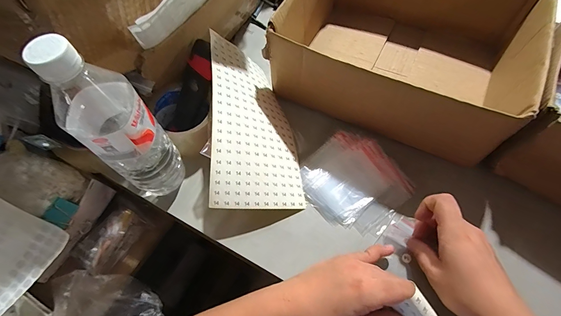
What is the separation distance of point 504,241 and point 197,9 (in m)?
0.476

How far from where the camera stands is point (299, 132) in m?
0.436

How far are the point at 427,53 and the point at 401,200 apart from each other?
0.268 m

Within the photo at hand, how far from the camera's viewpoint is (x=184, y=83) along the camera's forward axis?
40.8cm

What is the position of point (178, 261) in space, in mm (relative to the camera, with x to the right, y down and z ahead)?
(-248, 251, 726)

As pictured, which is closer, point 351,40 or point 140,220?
point 140,220

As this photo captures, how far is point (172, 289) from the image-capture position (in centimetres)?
73.2

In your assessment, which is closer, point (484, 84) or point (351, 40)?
point (484, 84)

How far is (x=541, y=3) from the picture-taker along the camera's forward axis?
0.397 meters

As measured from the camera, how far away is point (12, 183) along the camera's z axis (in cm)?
38.3

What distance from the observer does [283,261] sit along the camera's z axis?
35.6 cm

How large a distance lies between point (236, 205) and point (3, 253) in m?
0.291

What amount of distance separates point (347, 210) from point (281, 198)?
8.4 centimetres

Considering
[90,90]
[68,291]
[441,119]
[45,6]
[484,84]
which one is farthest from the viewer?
[484,84]

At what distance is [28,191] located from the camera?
0.382 metres

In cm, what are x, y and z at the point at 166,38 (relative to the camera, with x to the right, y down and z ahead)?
(-13.8, -14.5, 36.2)

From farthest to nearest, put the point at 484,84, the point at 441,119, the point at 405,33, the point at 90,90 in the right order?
1. the point at 405,33
2. the point at 484,84
3. the point at 441,119
4. the point at 90,90

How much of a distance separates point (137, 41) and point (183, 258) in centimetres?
55.5

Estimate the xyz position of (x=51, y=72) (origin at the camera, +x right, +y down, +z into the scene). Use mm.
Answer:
(-168, -63, 219)

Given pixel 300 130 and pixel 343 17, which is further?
pixel 343 17

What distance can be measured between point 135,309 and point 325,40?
0.503m

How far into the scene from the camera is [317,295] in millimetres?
285

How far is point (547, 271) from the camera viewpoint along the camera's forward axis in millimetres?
340
